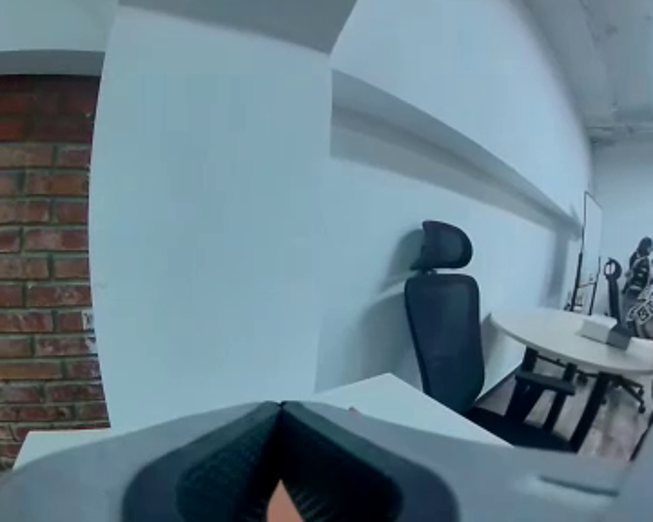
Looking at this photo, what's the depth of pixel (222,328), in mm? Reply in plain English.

Seen from the camera, pixel (222,328) lies at a depth of 440mm.

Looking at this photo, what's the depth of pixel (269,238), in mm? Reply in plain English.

Seen from the camera, pixel (269,238) lies at a depth of 470mm.

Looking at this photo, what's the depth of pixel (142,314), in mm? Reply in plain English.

Seen from the camera, pixel (142,314) lies at a depth of 363mm.

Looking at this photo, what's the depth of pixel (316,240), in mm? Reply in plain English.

Seen from the camera, pixel (316,240) lies at a depth of 525mm.

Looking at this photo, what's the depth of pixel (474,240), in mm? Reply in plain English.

Seen from the camera, pixel (474,240) lies at a depth of 1266mm.

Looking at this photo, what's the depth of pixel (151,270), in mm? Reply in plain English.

Seen from the camera, pixel (151,270) lies at a depth of 365mm.

